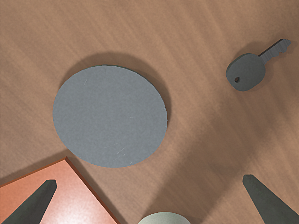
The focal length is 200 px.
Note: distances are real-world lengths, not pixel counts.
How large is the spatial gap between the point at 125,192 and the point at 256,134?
0.407 ft

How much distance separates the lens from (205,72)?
5.51 inches

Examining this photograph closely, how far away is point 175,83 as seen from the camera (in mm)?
143

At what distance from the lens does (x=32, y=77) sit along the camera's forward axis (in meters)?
0.140

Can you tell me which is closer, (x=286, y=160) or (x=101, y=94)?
(x=101, y=94)

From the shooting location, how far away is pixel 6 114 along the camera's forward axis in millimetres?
151

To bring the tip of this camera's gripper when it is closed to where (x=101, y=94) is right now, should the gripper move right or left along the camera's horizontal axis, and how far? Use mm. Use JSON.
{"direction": "left", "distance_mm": 34}

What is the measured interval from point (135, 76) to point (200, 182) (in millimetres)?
113

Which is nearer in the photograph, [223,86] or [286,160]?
[223,86]

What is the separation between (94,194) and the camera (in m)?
0.182

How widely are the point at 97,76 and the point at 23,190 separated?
12.7 centimetres

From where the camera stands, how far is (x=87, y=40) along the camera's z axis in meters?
0.130

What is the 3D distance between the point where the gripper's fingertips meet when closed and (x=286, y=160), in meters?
0.129

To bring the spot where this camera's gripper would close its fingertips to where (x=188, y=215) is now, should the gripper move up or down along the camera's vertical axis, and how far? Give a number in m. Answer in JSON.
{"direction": "down", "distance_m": 0.062}

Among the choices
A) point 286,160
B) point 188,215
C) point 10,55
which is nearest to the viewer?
point 10,55

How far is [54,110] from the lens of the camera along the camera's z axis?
5.73 inches

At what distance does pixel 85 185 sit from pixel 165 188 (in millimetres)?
71

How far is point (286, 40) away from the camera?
129 millimetres

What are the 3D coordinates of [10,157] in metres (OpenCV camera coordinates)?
(-0.116, 0.038, 0.167)

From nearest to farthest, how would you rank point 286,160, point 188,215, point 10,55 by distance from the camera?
point 10,55 → point 286,160 → point 188,215

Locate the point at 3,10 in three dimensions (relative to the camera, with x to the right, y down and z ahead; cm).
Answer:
(-8.9, -6.2, 12.2)

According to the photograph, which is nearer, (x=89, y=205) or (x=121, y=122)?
(x=121, y=122)

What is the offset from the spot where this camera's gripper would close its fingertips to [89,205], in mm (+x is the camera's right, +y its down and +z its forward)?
(-56, 46, 67)

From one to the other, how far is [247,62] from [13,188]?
0.702ft

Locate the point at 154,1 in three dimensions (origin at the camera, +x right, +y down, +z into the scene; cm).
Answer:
(0.3, -6.7, 12.2)

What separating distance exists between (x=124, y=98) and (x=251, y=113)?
0.097 m

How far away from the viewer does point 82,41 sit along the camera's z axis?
5.14 inches
